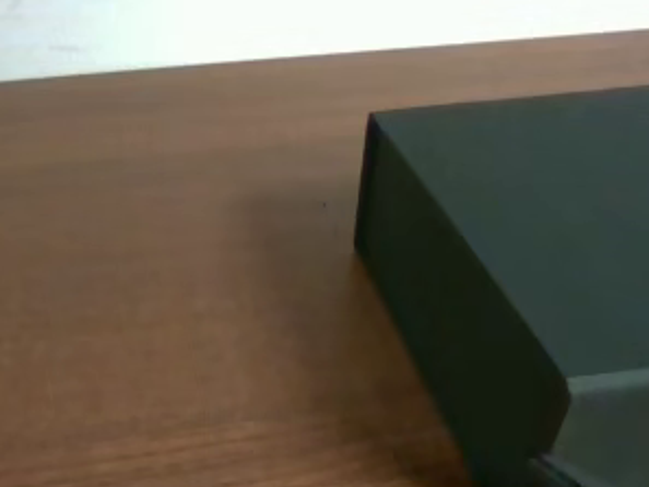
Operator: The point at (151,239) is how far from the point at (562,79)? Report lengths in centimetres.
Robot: The point at (151,239) lies at a distance from the point at (562,79) of about 37.0 cm.
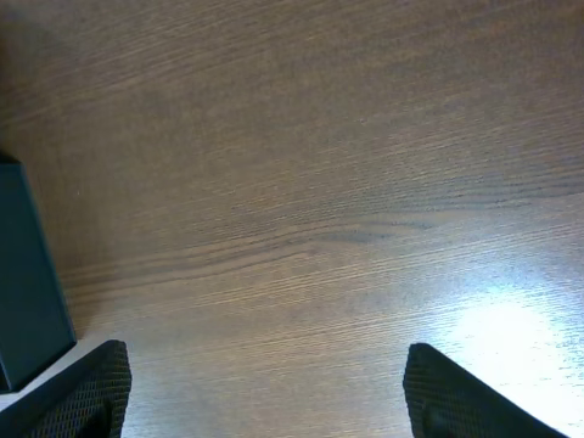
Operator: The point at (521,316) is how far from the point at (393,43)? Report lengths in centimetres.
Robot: The point at (521,316) lies at a distance from the point at (393,43) of about 24.6 cm.
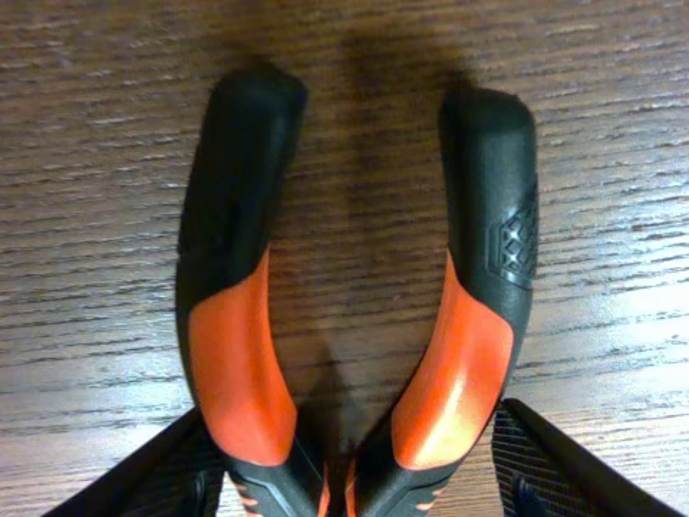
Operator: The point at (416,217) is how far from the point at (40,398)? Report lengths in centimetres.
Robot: The point at (416,217) lies at a distance from the point at (40,398) of about 8.4 cm.
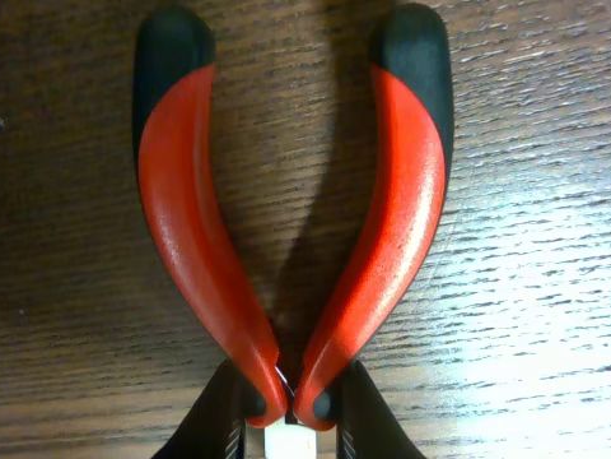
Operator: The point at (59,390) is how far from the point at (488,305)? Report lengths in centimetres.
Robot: The point at (59,390) lies at a distance from the point at (488,305) of about 10.4 cm.
